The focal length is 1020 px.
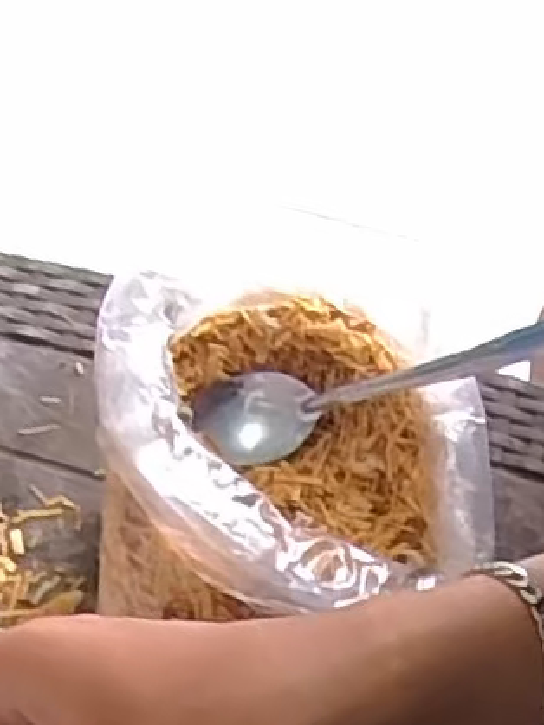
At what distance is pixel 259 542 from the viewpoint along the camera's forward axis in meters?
0.328

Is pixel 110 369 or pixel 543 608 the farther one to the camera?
pixel 110 369

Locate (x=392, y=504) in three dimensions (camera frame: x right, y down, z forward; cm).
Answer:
(4.7, 5.5, 38.9)

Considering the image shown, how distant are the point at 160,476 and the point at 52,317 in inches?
8.59

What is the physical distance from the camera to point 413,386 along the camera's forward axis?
0.388m

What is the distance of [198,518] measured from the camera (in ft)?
1.083

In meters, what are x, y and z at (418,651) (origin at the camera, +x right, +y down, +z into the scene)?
(0.038, 0.074, 0.258)

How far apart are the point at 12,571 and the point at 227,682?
0.671ft

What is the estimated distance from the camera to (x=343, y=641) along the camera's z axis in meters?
0.261

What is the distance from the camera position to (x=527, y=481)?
45.5cm

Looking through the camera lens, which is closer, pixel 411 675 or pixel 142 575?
pixel 411 675

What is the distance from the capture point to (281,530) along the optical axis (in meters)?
0.332

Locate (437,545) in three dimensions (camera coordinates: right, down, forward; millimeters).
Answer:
(61, 68, 372)

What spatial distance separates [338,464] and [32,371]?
0.176m

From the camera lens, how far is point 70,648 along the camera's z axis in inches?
10.44

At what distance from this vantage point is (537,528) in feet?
1.446

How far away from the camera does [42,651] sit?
0.267 metres

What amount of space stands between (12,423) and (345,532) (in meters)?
0.183

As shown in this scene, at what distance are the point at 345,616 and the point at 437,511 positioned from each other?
0.116 metres

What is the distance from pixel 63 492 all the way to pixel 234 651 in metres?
0.217
